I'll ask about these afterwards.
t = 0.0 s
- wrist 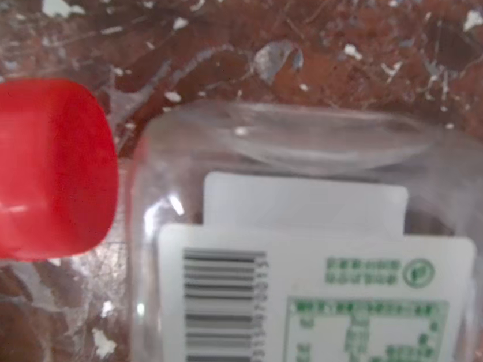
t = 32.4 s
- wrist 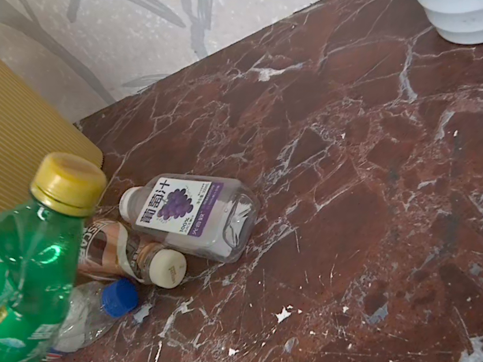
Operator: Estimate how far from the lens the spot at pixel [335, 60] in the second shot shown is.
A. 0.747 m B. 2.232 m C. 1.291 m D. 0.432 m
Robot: D
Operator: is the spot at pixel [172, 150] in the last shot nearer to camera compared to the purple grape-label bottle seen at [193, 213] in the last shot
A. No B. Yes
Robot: A
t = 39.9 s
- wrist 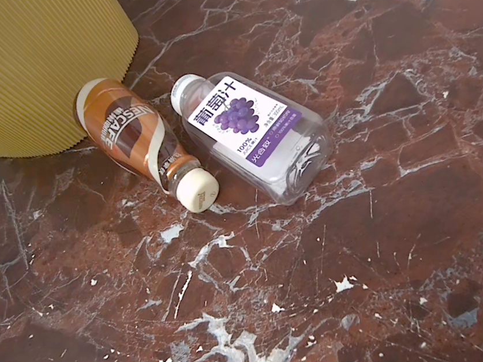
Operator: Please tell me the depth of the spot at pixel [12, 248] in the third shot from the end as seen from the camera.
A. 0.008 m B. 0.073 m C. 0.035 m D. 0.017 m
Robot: B
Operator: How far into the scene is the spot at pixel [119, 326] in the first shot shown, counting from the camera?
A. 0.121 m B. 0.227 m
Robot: A
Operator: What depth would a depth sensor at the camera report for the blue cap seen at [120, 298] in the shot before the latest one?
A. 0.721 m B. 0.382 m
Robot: B
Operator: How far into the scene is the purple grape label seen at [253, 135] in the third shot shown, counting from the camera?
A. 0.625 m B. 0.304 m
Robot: B
